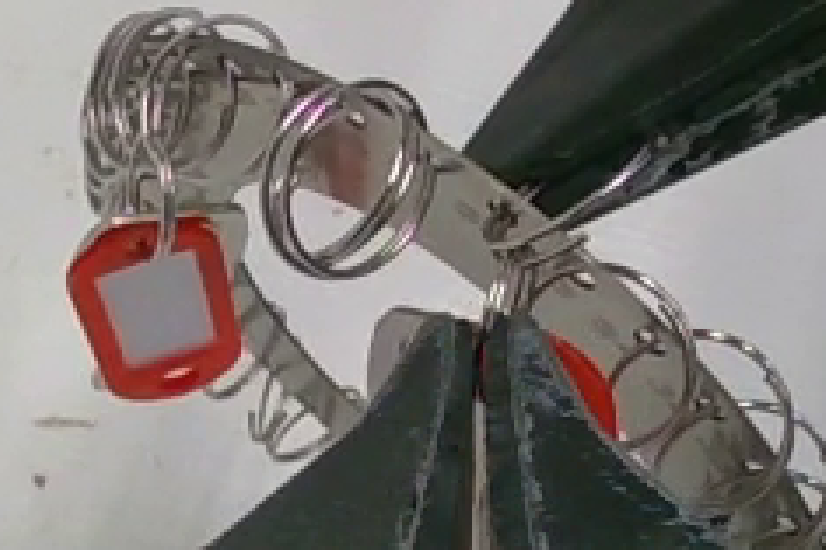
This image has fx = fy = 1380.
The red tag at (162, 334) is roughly 0.8 in across.
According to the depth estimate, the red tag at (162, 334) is 7.4 in from the camera.
